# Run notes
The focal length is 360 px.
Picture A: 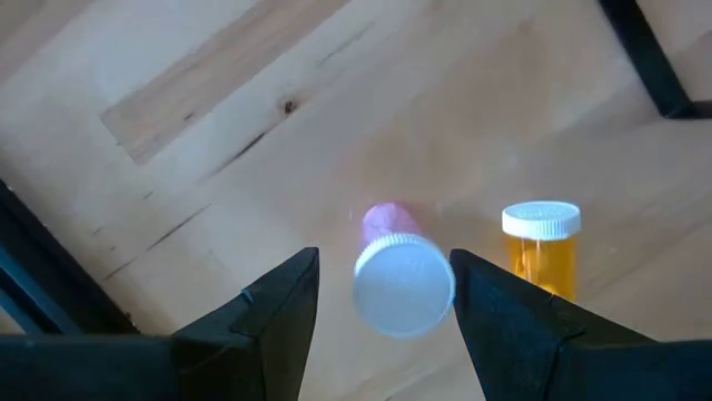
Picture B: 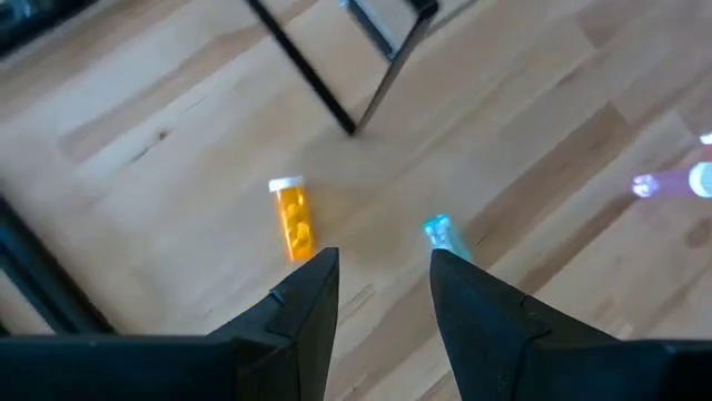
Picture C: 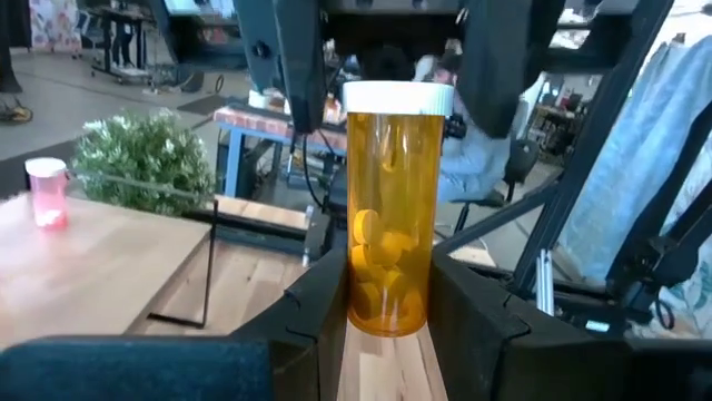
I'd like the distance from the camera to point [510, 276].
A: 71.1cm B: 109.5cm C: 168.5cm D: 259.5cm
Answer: A
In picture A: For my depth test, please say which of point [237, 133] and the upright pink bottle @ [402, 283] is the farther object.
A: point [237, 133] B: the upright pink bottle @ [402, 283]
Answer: A
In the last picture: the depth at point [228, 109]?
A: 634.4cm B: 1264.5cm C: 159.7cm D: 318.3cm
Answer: C
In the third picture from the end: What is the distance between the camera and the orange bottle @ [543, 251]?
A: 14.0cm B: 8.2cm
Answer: A
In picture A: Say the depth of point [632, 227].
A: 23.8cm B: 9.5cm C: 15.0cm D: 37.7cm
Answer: C
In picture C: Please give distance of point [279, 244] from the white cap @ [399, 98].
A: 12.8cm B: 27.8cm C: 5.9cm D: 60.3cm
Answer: D
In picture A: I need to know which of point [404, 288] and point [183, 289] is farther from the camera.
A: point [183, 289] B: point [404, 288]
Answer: A
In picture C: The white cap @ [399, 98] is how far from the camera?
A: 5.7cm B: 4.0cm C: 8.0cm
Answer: C
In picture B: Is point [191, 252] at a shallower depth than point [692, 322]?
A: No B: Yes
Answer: B
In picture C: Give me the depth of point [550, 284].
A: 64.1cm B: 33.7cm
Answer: A
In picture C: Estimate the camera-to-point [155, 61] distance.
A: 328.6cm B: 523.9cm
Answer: B
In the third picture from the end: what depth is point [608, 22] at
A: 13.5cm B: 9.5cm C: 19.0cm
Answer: A
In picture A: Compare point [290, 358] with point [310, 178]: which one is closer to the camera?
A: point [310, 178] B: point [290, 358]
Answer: B
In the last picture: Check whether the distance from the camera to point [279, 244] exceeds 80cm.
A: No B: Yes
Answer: A
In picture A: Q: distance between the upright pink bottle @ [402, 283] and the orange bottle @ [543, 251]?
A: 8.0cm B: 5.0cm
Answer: A
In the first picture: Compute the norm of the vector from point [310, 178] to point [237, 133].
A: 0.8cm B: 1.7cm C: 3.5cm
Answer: C
